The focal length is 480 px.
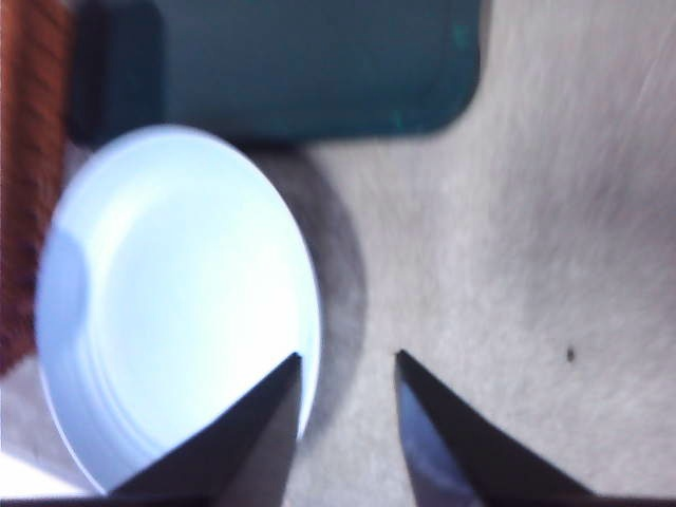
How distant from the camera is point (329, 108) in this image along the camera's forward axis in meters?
0.220

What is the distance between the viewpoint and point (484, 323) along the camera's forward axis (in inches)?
7.48

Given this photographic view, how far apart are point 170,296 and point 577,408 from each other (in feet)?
0.678

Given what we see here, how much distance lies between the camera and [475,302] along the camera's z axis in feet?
0.629

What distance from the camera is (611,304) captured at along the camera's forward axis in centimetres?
17.0

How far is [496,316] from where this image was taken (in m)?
0.188

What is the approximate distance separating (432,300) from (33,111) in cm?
25.7

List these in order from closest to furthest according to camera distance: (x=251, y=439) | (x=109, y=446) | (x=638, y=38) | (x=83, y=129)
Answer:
(x=251, y=439), (x=638, y=38), (x=109, y=446), (x=83, y=129)

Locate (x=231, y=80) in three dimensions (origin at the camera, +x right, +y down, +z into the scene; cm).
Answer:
(-6.0, -8.9, 24.8)

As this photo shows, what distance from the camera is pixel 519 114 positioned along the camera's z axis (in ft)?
0.610

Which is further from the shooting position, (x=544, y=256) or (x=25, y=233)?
(x=25, y=233)

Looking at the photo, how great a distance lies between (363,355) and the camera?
0.702 ft

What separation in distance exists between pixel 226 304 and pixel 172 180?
7.6 centimetres

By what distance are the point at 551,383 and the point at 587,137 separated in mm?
91

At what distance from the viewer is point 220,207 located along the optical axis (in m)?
0.251

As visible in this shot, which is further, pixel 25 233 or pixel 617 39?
pixel 25 233

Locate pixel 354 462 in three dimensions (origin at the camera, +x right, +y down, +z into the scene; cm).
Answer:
(0.3, 9.4, 21.5)

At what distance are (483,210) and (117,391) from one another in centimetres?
23.2

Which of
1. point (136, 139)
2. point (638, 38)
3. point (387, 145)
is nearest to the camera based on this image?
point (638, 38)

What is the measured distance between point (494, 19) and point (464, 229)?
85mm

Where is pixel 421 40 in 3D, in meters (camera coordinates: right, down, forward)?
(0.031, -0.088, 0.200)

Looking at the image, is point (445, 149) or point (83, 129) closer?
point (445, 149)

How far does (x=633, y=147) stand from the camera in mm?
168
